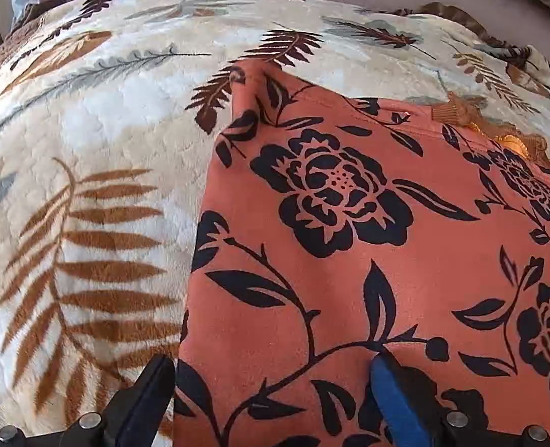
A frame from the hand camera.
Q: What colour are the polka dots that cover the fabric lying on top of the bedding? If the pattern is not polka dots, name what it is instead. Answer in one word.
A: Floral
Q: Work out whether the orange garment @ (x=397, y=283) or the leaf-patterned blanket @ (x=44, y=182) is the more distant one.
A: leaf-patterned blanket
Q: Which one is less deep in the scene, the spot at pixel (x=204, y=165) or the spot at pixel (x=516, y=148)?
A: spot at pixel (x=204, y=165)
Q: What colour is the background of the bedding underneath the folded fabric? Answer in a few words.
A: Cream or off-white
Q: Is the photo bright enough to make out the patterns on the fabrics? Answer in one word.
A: Yes
Q: How far from the camera would you say the spot at pixel (x=225, y=426) is (inches)? Round it.
A: 3
Q: I want to know how far the orange garment @ (x=397, y=283) is from the leaf-patterned blanket @ (x=44, y=182). (Unit: inches) Round it.
A: 8
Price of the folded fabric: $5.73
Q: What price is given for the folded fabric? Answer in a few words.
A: $5.73
